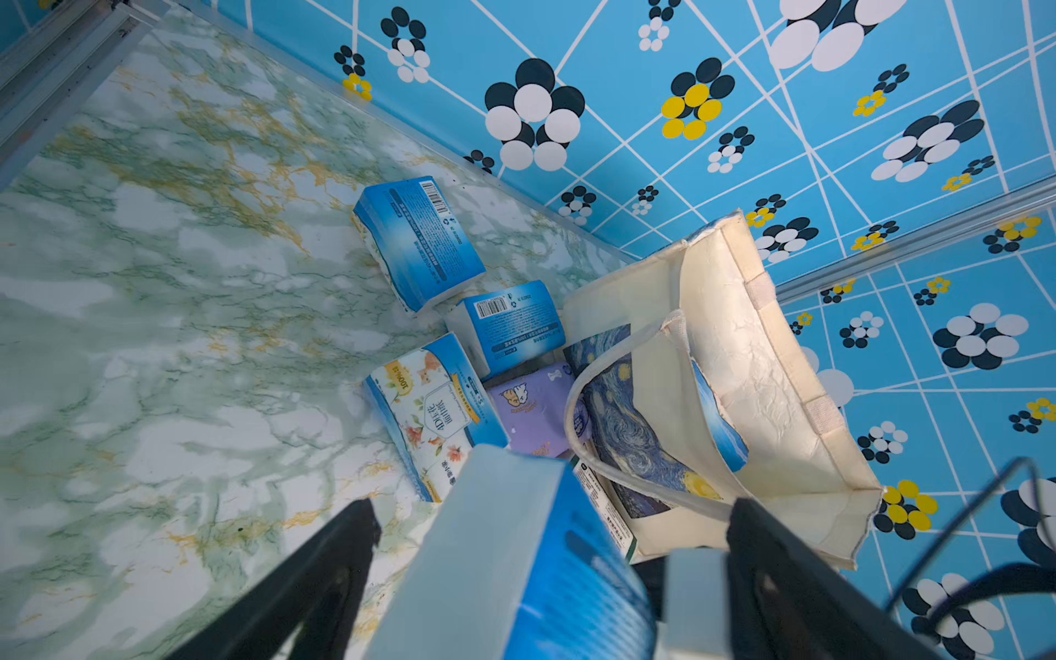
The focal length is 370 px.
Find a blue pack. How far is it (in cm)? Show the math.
Pixel: (419, 246)
Opposite edges: (376, 260), (453, 215)
Size in pixels = √((453 - 376)² + (260 - 215)²) = 89 px
Physical size ≈ 10.3 cm
Distance = focal length × physical size / size in pixels = 370 × 10.3 / 89 = 42.8 cm
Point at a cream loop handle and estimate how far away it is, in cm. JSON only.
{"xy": [632, 340], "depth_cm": 37.4}
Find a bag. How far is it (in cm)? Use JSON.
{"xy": [808, 475], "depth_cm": 45.4}
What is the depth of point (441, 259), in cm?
42.7
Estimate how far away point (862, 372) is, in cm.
76.9
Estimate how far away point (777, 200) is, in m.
0.693
